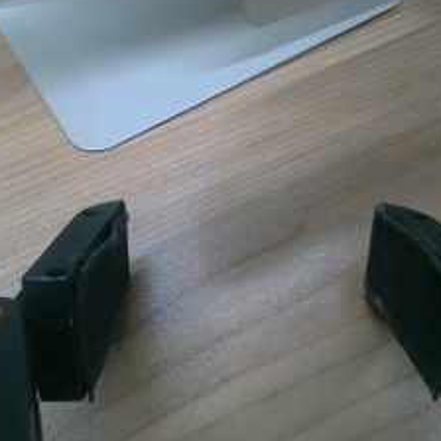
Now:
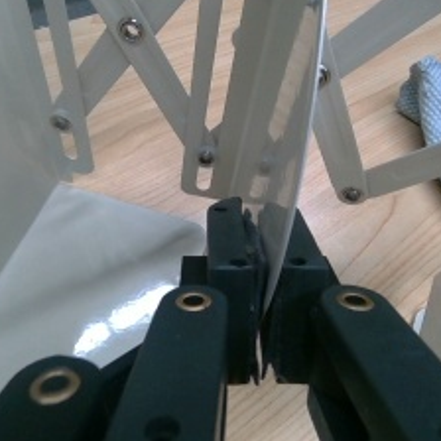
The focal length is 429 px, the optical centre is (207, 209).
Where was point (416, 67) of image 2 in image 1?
out of view
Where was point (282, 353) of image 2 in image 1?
on the gripper
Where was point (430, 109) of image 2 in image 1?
out of view
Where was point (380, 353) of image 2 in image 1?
on the gripper
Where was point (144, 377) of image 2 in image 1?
on the gripper
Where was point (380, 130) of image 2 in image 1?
out of view
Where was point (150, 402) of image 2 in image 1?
on the gripper
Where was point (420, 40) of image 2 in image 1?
out of view
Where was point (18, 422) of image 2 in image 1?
on the gripper
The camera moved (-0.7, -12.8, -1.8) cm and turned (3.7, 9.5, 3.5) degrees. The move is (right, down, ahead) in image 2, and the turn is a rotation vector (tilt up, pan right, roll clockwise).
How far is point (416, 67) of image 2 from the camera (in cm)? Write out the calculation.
In image 1: out of view, so can't triangulate
Estimated depth ~ 26.4 cm
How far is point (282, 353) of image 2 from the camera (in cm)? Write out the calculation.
In image 1: it moves with the camera, so can't triangulate
Estimated depth ~ 8.1 cm
